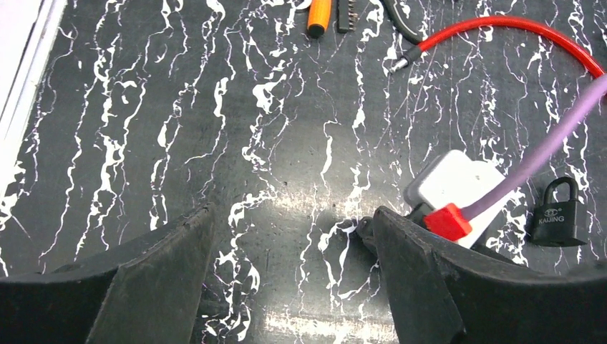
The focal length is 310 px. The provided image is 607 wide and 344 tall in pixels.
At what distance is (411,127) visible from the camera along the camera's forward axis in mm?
406

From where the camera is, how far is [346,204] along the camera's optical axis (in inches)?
14.74

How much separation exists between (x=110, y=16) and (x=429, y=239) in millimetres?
453

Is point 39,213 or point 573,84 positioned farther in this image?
point 573,84

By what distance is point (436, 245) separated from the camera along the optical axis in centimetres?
9.3

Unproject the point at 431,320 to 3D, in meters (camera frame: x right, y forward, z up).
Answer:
(0.037, 0.086, -0.041)

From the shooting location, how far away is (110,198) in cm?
34.2

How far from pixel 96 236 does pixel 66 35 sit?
24.7cm

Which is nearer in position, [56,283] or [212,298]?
[56,283]

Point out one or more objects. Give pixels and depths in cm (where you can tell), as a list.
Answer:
- black padlock [555,213]: 37.6 cm
- purple cable [543,154]
- black marbled mat [143,107]: 36.6 cm

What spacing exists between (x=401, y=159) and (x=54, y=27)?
0.458 m

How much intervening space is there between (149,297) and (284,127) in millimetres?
314

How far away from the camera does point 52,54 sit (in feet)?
1.198

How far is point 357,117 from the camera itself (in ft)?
1.308

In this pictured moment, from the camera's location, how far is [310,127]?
0.388 m

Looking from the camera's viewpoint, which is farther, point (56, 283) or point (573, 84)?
point (573, 84)

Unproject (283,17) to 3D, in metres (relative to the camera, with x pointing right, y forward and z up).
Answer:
(-0.019, 0.413, 0.211)

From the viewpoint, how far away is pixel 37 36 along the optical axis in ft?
1.205
